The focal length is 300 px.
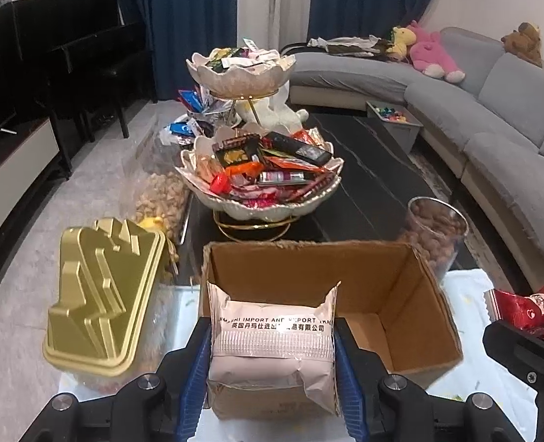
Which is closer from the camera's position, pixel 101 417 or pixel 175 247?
pixel 101 417

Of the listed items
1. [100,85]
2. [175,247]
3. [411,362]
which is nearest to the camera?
[411,362]

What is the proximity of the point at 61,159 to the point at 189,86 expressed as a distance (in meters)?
1.268

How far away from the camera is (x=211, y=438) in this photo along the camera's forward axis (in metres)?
0.276

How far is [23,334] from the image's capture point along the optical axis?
0.730 m

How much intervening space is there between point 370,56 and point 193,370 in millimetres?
2237

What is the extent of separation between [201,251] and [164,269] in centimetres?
12.7

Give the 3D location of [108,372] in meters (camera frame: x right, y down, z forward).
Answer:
(-0.162, 0.146, 0.239)

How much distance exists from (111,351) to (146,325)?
0.058 meters

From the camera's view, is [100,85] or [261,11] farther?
[261,11]

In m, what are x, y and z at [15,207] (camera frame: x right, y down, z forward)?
(-1.127, -0.092, 0.981)

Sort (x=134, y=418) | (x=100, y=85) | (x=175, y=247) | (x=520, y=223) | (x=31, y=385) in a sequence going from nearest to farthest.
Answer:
(x=134, y=418) < (x=175, y=247) < (x=31, y=385) < (x=520, y=223) < (x=100, y=85)

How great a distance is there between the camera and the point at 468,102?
1434 mm

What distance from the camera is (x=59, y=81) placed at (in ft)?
3.803

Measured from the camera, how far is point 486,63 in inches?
59.61

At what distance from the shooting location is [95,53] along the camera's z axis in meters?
1.338

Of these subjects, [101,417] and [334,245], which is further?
[334,245]

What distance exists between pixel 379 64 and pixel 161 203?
5.908 ft

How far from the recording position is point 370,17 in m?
2.027

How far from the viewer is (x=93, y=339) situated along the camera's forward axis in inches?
9.41

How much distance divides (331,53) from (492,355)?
2.042 meters

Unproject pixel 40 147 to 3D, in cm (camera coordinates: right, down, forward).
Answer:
(-112.1, -39.0, 113.2)

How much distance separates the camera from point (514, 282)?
93.6cm
